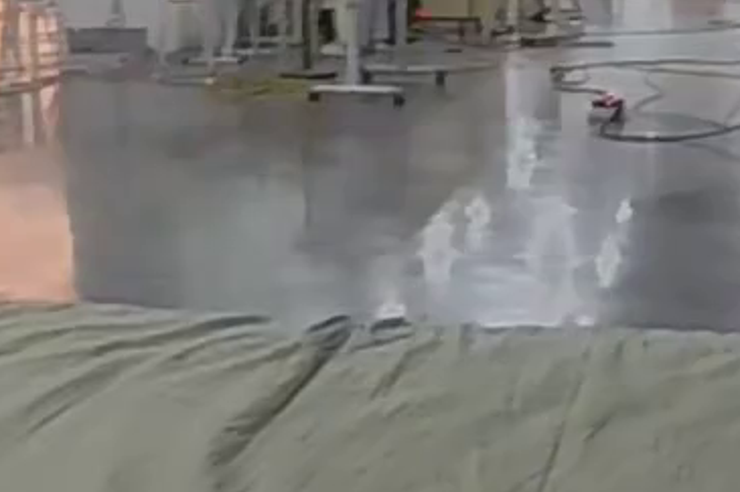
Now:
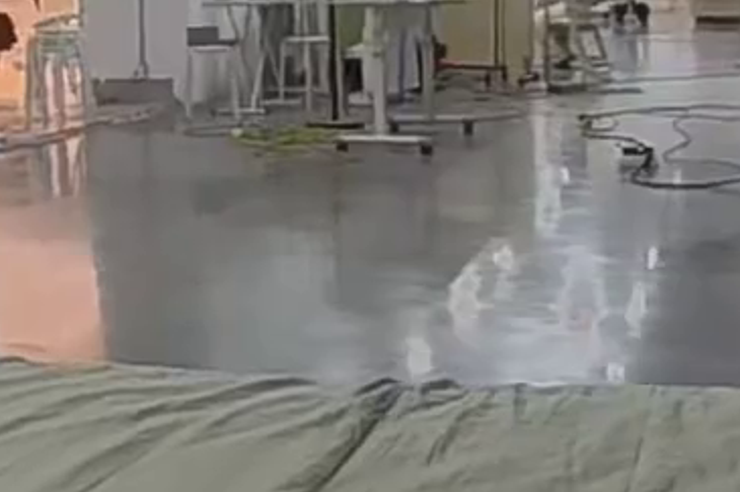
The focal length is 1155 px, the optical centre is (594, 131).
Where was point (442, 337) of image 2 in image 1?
[413, 285]
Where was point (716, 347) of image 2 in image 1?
[683, 298]
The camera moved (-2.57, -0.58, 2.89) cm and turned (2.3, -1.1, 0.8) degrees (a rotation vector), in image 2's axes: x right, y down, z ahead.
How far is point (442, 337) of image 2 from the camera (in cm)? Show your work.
In image 1: (413, 285)
Lens distortion: small
With the camera's turn undone = (413, 285) rotated by (-2.3, 1.1, -0.8) degrees = (437, 334)
Disparity in x = 437 - 442 = -5 px, too small to triangulate
Estimated depth: about 282.4 cm
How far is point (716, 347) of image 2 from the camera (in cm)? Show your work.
In image 1: (683, 298)
Lens distortion: small
With the camera's turn undone = (683, 298) rotated by (-2.3, 1.1, -0.8) degrees = (709, 345)
Disparity in x = 709 - 716 = -7 px, too small to triangulate
Estimated depth: about 266.4 cm
